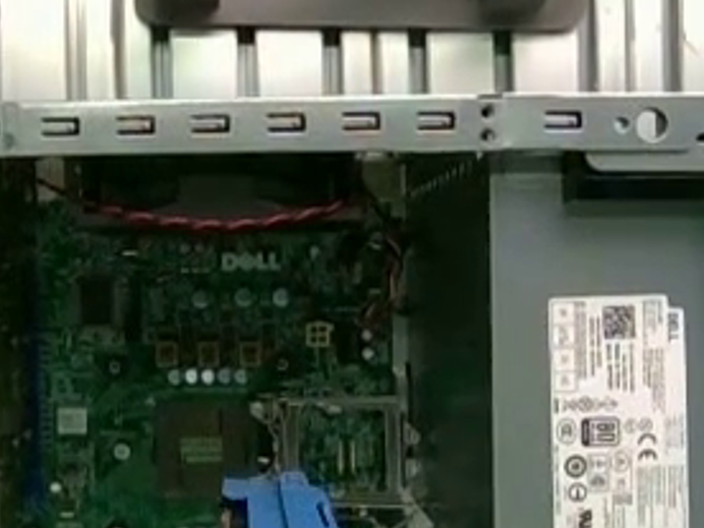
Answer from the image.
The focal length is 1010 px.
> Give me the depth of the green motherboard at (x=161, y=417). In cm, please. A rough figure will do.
Depth: 44 cm.
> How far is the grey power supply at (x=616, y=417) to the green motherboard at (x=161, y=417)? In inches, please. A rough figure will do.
8 in or so.
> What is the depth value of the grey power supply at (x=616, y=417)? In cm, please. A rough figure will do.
The camera is 32 cm from the grey power supply at (x=616, y=417).
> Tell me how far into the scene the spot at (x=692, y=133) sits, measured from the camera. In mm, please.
That's 312 mm.
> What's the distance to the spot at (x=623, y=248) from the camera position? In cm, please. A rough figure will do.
Its depth is about 32 cm.
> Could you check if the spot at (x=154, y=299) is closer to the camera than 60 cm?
yep
